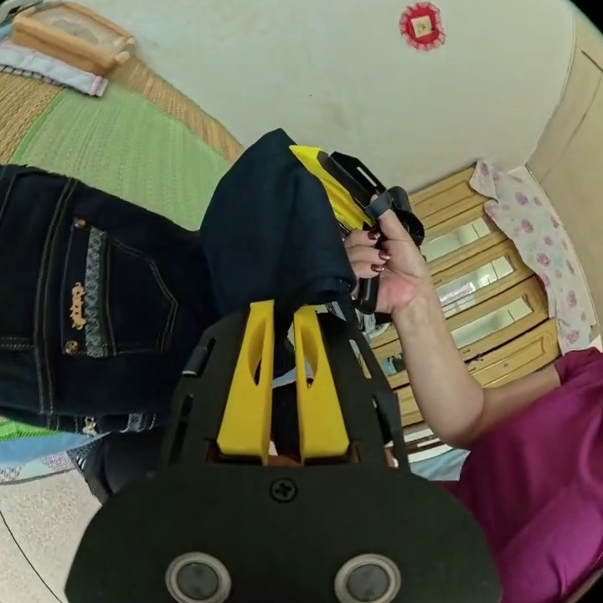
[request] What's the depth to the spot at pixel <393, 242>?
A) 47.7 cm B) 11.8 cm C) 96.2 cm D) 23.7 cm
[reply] D
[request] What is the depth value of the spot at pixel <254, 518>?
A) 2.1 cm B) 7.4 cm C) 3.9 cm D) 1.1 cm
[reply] C
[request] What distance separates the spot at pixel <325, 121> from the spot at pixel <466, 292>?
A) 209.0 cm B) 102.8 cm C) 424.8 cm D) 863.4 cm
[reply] A
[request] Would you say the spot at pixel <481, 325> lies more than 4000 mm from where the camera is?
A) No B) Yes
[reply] A
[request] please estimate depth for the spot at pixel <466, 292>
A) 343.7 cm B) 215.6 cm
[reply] B
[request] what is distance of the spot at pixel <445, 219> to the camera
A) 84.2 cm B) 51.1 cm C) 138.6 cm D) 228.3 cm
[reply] D
